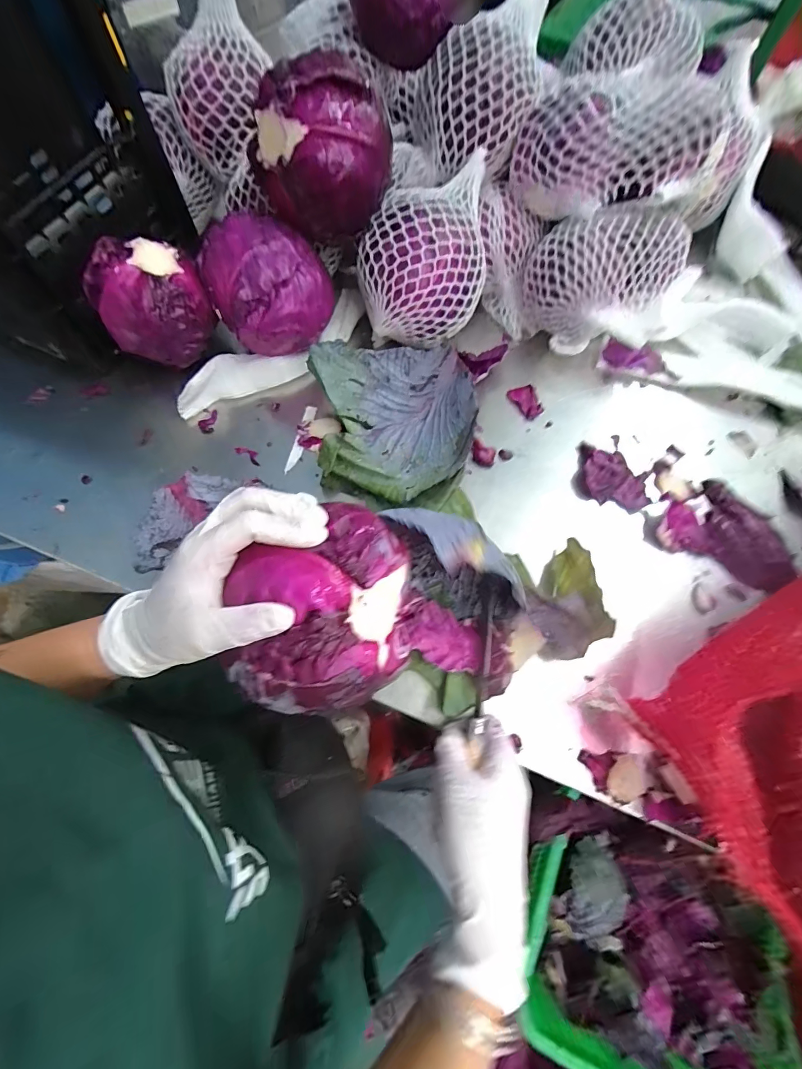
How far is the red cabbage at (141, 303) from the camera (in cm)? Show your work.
Edges: (89, 303), (210, 303)
Real size ~ 12.9 cm
Apparent size = 210 - 89 = 121 px
Focal length ~ 410 px
Distance from the camera = focal length * real size / apparent size = 410 * 12.9 / 121 = 43.7 cm
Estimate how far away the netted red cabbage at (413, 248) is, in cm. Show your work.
Edges: (482, 149), (376, 344)
Real size ~ 23.9 cm
Apparent size = sqrt((482 - 376)**2 + (344 - 149)**2) = 222 px
Distance from the camera = focal length * real size / apparent size = 410 * 23.9 / 222 = 44.1 cm
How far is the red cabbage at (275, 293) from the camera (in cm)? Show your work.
Edges: (266, 216), (266, 356)
Real size ~ 15.0 cm
Apparent size = 356 - 216 = 140 px
Distance from the camera = focal length * real size / apparent size = 410 * 15.0 / 140 = 43.9 cm
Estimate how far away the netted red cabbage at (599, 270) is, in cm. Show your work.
Edges: (522, 277), (698, 277)
Real size ~ 20.1 cm
Apparent size = 698 - 522 = 176 px
Distance from the camera = focal length * real size / apparent size = 410 * 20.1 / 176 = 46.8 cm
